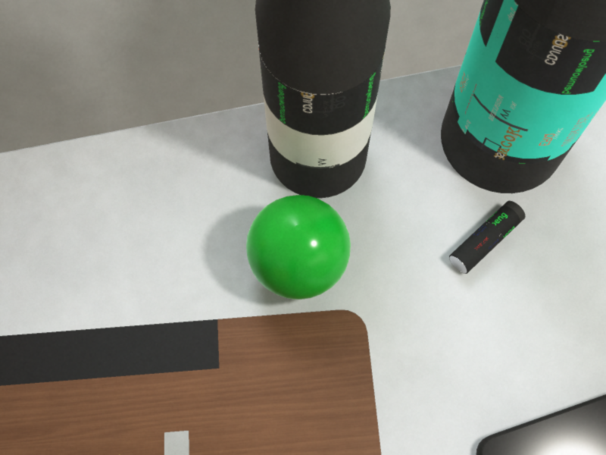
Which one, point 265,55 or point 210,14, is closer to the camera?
point 265,55

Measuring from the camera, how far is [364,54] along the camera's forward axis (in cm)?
31.3

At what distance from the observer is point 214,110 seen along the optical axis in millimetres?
845

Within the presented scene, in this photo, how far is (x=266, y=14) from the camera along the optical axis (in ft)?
1.012

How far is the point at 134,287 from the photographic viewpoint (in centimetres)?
41.8

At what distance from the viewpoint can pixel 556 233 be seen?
1.407 feet

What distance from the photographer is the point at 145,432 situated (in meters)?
0.387

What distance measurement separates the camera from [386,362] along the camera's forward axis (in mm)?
401

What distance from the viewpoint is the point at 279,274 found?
37.3 cm

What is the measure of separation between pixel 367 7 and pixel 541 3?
7.0 centimetres

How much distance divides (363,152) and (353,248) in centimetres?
5.6

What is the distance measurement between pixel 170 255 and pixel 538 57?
0.749 feet

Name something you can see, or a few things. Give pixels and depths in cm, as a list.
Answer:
- battery [487,236]: 41.3 cm

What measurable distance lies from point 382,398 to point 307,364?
0.045 meters

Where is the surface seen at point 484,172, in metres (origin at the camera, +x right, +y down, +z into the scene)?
(0.105, -0.032, 0.423)

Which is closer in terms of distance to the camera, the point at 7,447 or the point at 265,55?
the point at 265,55

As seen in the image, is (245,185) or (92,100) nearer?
(245,185)

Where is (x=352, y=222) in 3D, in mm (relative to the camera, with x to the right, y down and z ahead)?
(29, -3, 432)
